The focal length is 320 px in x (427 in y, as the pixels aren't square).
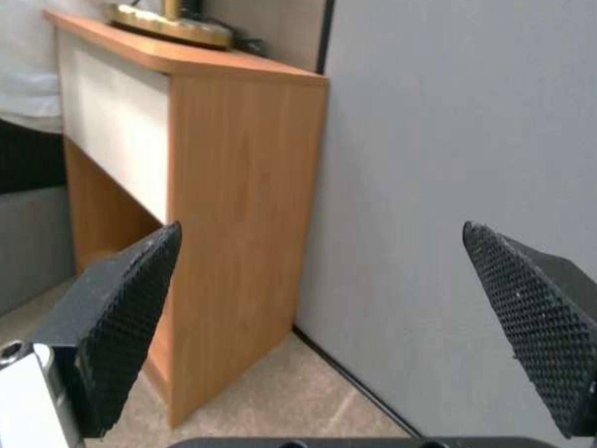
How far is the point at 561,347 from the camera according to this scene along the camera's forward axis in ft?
0.255

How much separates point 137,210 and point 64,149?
6.68 inches

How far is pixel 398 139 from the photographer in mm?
459

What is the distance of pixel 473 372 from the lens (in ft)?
1.520

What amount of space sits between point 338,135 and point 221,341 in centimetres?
31.7

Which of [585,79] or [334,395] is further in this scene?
[334,395]

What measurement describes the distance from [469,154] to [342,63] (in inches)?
8.10

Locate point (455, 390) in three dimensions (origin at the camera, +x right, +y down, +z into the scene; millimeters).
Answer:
(240, 190, 485)

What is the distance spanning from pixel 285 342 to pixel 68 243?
18.81 inches

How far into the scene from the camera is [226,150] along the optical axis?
0.400 metres

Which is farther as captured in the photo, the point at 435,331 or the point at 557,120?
the point at 435,331

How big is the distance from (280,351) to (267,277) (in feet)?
0.519

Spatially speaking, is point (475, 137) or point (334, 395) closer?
point (475, 137)

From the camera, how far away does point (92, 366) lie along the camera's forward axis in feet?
0.225

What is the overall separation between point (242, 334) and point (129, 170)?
27.5 cm

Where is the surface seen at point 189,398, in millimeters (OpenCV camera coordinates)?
(-176, 211, 511)

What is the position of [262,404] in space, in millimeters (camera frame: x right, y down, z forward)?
(-65, 243, 573)

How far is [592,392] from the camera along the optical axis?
0.236ft

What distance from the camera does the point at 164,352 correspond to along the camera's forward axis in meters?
0.523

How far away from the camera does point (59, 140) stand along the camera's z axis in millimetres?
566

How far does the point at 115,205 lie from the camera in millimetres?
668
